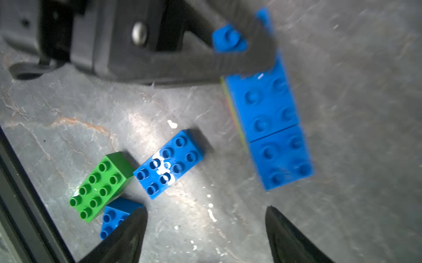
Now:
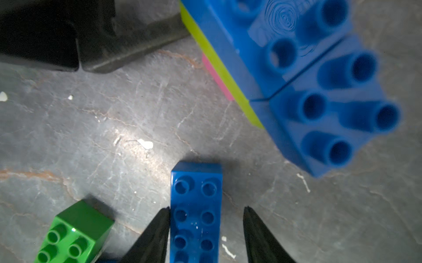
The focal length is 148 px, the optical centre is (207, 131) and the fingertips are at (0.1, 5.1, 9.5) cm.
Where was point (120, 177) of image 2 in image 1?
[149, 142]
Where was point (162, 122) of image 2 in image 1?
[187, 112]
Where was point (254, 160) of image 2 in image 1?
[244, 155]
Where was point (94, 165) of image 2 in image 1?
[134, 130]
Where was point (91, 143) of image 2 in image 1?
[136, 114]
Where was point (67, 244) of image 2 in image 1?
[109, 175]
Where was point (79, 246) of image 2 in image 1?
[117, 178]
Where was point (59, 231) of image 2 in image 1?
[106, 165]
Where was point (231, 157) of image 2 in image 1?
[228, 148]
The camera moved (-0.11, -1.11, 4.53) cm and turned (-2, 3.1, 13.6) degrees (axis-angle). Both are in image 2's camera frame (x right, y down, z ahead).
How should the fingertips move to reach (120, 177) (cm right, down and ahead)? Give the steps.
In image 1: (149, 142)
Lens distortion: small
With the camera's turn undone = (149, 142) rotated by (2, -3.1, -13.6) degrees = (144, 152)
Shift in y = 152 - 177 = -25 px
Pixels from centre = 152 - 131 = 21 px
Depth = (focal length · move down - pixels from centre · move ahead) / shift = (148 · (-1.11) - 21 · 4.53) / (-25) = (-164.28 - 95.13) / (-25) = -259.41 / (-25) = 10.4 cm
Right of the camera ≈ -6.1 cm
Down from the camera ≈ 3.0 cm
From the fingertips = (right, down, depth) - fingertips = (-6.1, 3.0, 10.4) - (0.1, 5.1, 9.5) = (-6.2, -2.1, 0.9) cm
Would closing now pinch that exact spot? no
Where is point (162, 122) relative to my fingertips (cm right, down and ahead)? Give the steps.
In image 1: (187, 112)
Lens distortion: small
With the camera's turn undone = (187, 112) rotated by (2, -3.1, -13.6) degrees = (174, 113)
Shift in x = 174 - 162 = 12 px
Pixels from centre = 174 - 207 = -33 px
Depth = (focal length · move right - pixels from centre · move ahead) / shift = (148 · (-0.11) - (-33) · 4.53) / 12 = (-16.28 - (-149.49)) / 12 = 133.21 / 12 = 11.1 cm
Right of the camera = (x - centre x) · depth / focal length = (162 - 207) · 11.1 / 148 = -3.4 cm
Down from the camera = (y - centre y) · depth / focal length = (122 - 131) · 11.1 / 148 = -0.7 cm
From the fingertips = (right, down, depth) - fingertips = (-3.4, -0.7, 11.1) - (0.1, 5.1, 9.5) = (-3.5, -5.8, 1.6) cm
Would closing now pinch that exact spot? no
